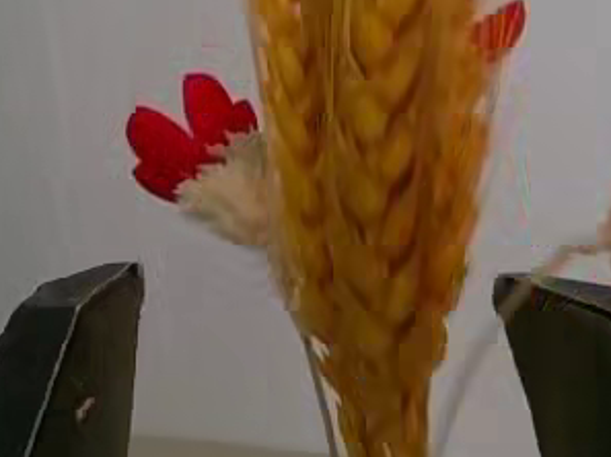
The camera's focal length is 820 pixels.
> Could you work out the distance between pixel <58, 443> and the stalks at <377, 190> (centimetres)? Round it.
5
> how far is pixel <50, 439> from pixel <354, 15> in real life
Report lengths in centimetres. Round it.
6
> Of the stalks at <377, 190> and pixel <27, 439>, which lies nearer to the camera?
pixel <27, 439>
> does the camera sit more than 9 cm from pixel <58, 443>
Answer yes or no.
No
